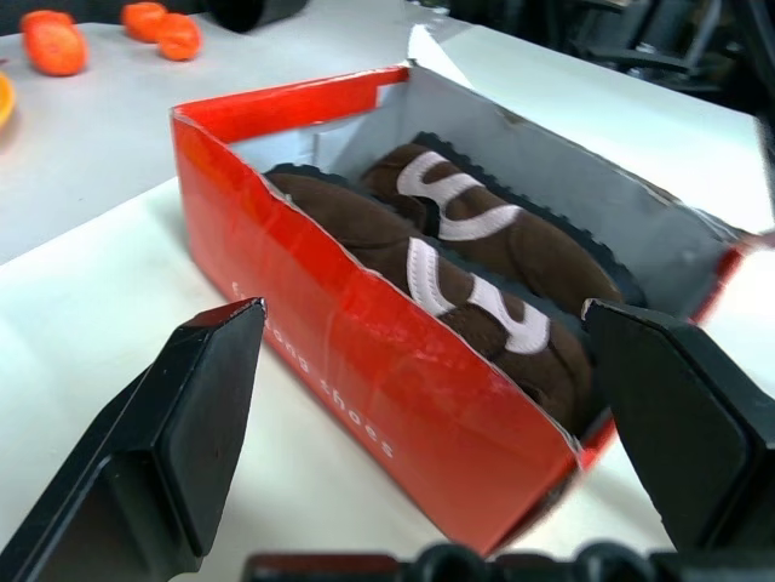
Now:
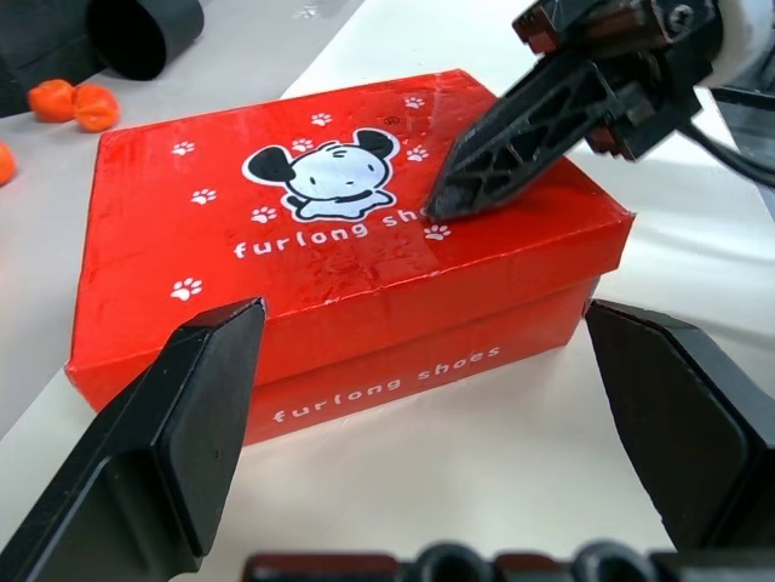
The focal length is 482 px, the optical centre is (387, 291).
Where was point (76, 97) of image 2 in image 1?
[164, 22]
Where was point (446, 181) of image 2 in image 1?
moved
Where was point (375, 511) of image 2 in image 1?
[279, 475]
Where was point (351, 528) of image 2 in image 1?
[248, 482]
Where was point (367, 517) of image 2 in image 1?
[268, 478]
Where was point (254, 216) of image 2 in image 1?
moved
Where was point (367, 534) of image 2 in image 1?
[261, 494]
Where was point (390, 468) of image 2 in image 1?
[311, 441]
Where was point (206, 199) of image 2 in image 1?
moved
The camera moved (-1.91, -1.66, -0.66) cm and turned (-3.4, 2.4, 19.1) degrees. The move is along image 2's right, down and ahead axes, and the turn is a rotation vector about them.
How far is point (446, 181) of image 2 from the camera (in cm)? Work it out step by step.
Same point in image 1: it moved, so can't triangulate
Estimated depth ≈ 17.4 cm
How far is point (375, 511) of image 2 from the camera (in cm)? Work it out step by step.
Same point in image 1: (279, 475)
Lens distortion: small
Corrected for the turn = (279, 475) rotated by (3.4, -2.4, -19.1) degrees = (321, 473)
Disparity in x = 321 - 375 = -54 px
Pixels from centre = 321 - 387 = -66 px
Depth = (focal length · move right - pixels from centre · move ahead) / disparity = (482 · (-1.91) - (-66) · (-0.66)) / (-54) = (-920.62 - 43.56) / (-54) = -964.18 / (-54) = 17.9 cm
